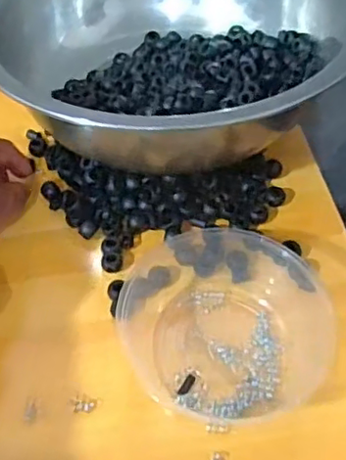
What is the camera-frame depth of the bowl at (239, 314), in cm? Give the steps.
Opposite edges: (115, 322), (336, 322)
Physical size across the line of sight ≈ 16.2 cm
Apparent size = 336 − 115 = 221 px
Focal length ≈ 600 px
Distance from the camera = focal length × physical size / apparent size = 600 × 16.2 / 221 = 44.0 cm
